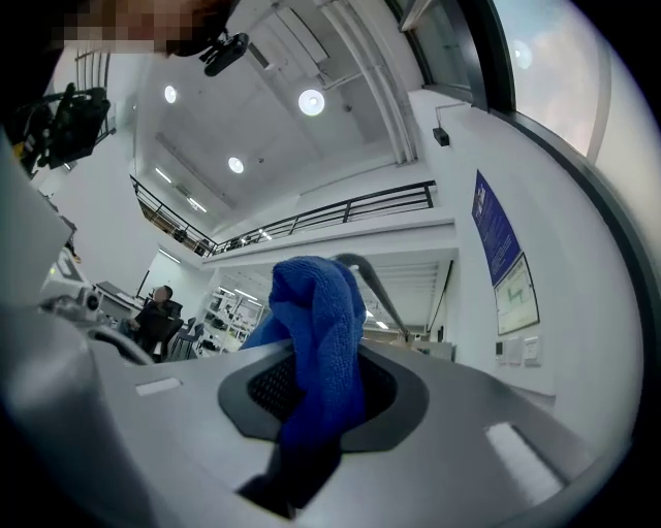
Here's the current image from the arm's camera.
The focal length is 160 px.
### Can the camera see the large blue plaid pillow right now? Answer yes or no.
No

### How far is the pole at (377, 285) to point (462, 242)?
Around 1.29 metres.

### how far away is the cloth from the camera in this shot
Around 0.07 metres.

